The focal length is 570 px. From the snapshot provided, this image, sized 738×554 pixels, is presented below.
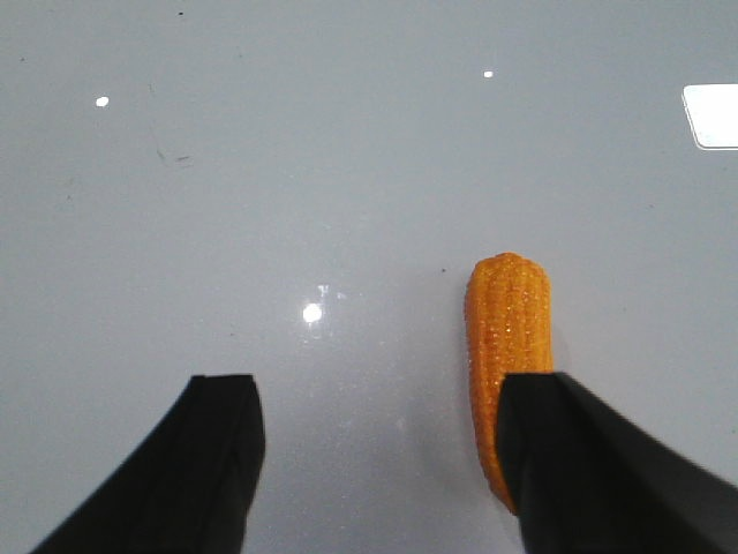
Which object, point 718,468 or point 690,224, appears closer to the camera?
point 718,468

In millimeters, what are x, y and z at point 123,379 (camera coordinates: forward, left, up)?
(351, 148, -71)

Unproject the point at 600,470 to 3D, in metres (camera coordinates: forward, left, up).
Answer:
(0.084, -0.035, -0.030)

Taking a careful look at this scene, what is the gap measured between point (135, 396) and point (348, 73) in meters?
0.317

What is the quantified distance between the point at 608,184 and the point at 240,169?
0.892 feet

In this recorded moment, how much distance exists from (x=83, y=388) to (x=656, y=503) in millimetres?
351

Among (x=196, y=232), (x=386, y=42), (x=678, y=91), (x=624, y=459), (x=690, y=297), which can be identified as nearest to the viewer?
(x=624, y=459)

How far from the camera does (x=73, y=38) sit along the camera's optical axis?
0.583 meters

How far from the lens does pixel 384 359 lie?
0.341 metres

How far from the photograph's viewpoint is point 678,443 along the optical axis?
0.296m

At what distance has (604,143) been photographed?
0.419 meters

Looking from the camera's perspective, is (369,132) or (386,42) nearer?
(369,132)

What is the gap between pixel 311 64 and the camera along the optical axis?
0.514 m

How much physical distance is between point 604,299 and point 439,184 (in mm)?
139

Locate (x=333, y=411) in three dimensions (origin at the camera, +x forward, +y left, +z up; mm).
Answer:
(326, 18, -85)

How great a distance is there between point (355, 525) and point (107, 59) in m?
0.488

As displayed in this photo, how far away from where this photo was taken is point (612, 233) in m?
0.373

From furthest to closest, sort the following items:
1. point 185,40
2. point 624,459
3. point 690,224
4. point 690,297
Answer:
point 185,40
point 690,224
point 690,297
point 624,459

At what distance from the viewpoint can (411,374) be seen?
0.333 metres

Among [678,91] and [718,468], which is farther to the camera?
[678,91]

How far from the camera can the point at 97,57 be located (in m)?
0.559

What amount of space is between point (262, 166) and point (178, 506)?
0.388m

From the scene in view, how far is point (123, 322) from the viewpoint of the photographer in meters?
0.375
